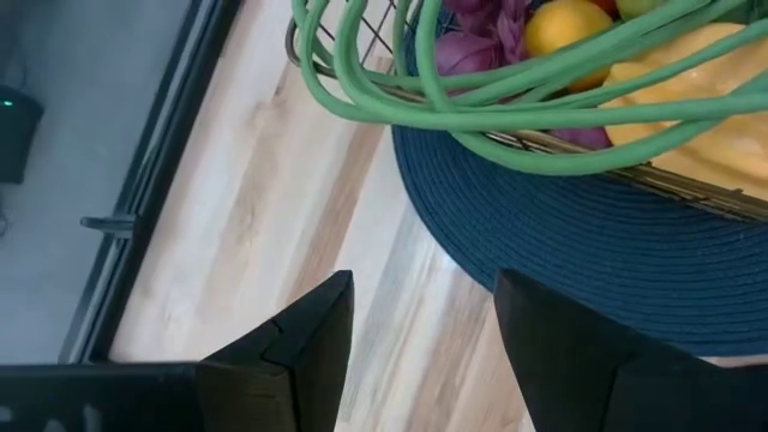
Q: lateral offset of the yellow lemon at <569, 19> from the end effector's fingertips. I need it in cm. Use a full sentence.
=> The left/right gap between the gripper fingers and the yellow lemon at <569, 19> measures 9.4 cm right.
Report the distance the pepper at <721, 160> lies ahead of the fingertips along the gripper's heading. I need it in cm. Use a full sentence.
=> Along the gripper's pointing direction, the pepper at <721, 160> lies ahead of the fingertips by 7.9 cm.
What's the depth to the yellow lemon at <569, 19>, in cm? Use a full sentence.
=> From the lens, the yellow lemon at <569, 19> is about 22.2 cm away.
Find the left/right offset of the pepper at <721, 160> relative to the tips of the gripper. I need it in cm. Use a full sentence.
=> To line the gripper up with the pepper at <721, 160>, it needs to move 14.3 cm right.
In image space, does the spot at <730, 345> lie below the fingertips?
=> Yes.
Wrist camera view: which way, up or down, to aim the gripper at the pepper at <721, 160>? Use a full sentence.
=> From the wrist cam's viewpoint, getting the tool on the pepper at <721, 160> means going up.
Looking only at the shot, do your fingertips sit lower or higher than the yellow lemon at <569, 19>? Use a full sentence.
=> The fingertips are lower in the shot.
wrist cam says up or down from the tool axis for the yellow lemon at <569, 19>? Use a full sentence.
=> Aiming the end effector at the yellow lemon at <569, 19> requires, in the camera image, a move up.
